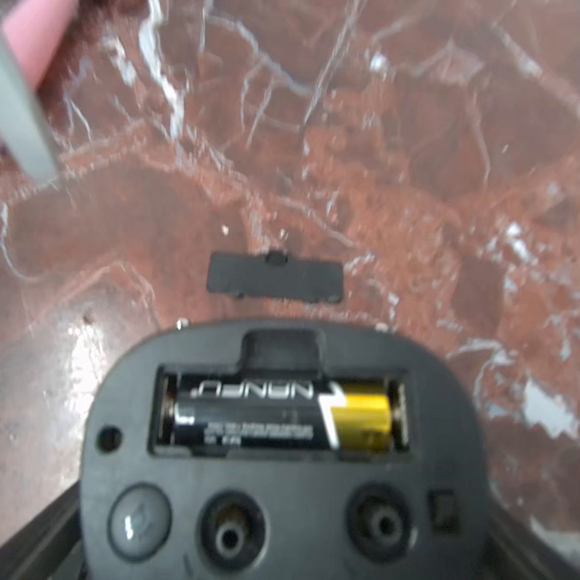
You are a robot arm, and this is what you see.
The along-axis distance from the fingertips to the pink handle works out to 14 cm.
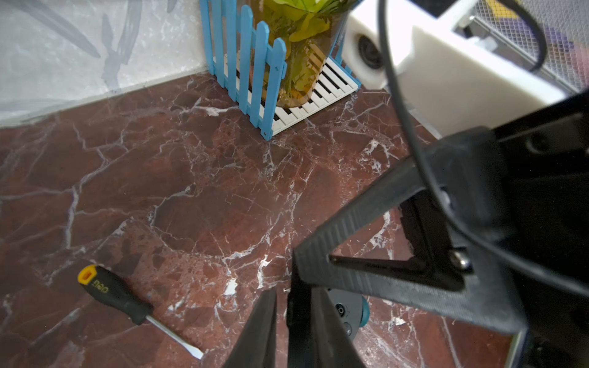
The along-axis distance from the fingertips to the screwdriver works out to 9 cm.
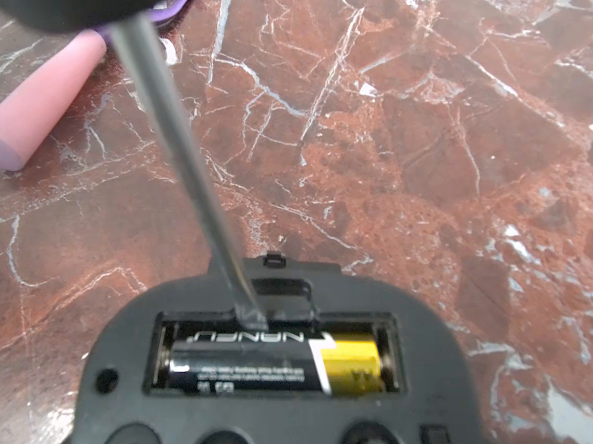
The along-axis distance from the fingertips to the pink handle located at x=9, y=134 works out to 11 cm.
